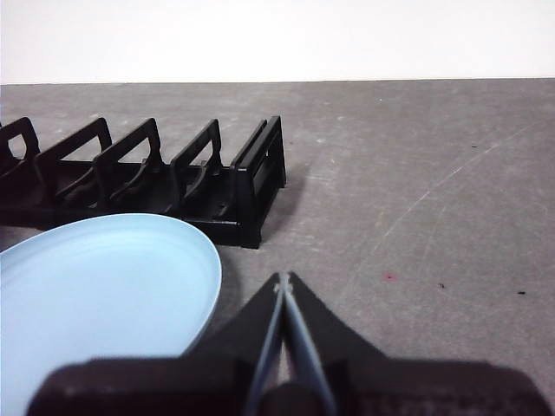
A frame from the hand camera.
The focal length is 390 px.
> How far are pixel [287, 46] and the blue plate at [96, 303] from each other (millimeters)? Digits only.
607
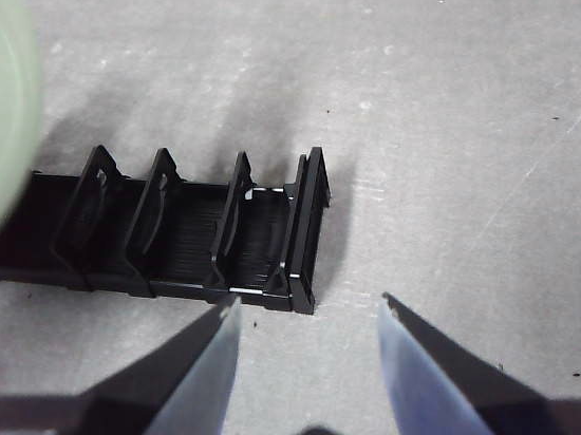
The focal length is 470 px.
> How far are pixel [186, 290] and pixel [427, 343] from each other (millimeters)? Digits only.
340
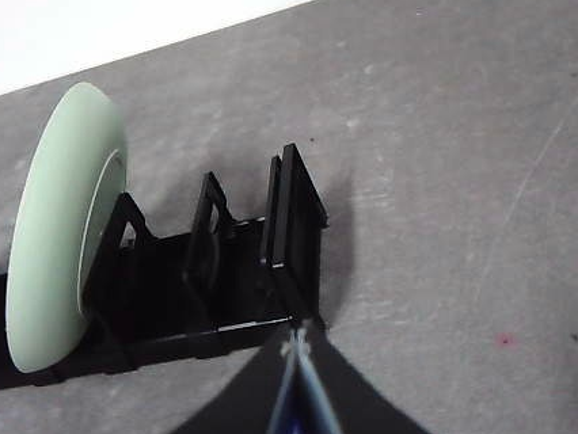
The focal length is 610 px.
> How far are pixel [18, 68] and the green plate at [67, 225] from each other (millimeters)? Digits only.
634
